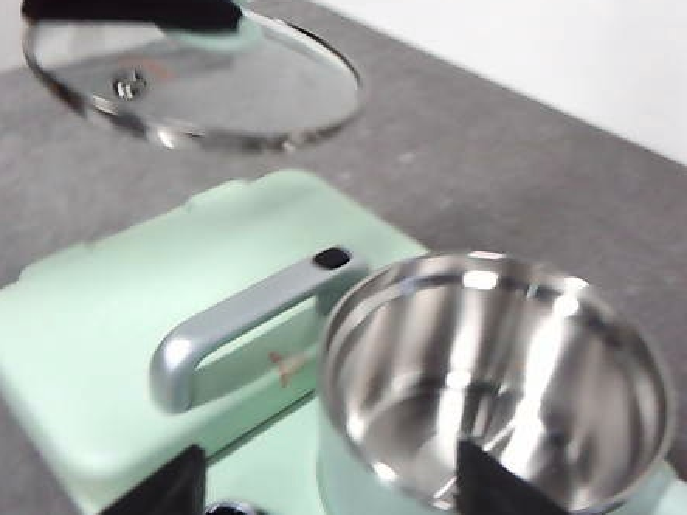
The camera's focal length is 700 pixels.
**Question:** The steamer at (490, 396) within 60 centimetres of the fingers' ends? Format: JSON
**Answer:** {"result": true}

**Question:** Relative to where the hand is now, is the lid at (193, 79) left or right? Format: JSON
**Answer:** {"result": "left"}

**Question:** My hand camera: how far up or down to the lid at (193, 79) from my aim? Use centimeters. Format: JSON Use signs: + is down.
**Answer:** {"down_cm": -5.2}

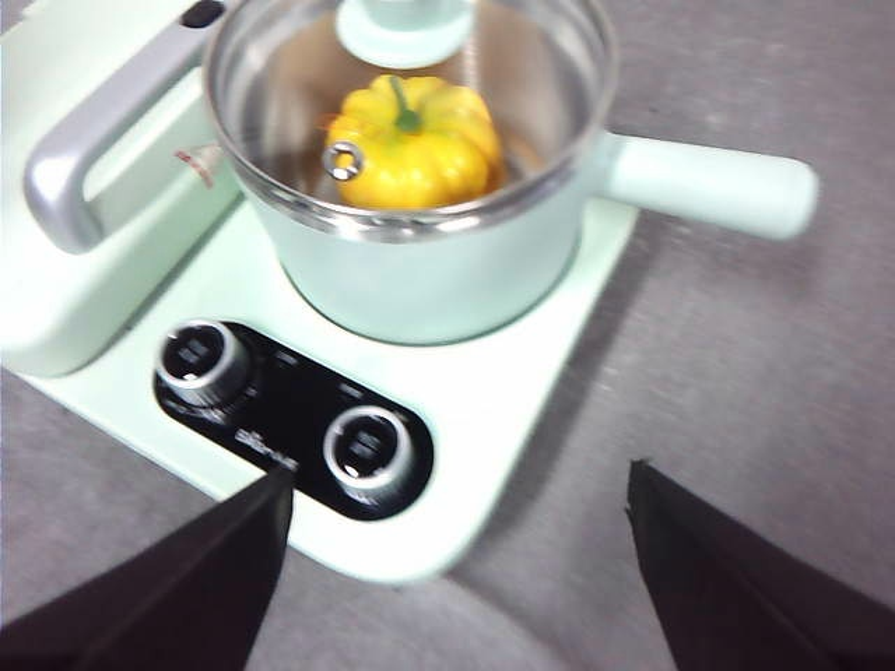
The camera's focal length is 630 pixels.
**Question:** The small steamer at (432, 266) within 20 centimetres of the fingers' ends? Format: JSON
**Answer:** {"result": true}

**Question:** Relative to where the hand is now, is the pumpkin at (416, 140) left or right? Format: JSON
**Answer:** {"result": "left"}

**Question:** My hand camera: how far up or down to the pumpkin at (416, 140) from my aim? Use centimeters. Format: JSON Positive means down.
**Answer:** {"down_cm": -5.1}

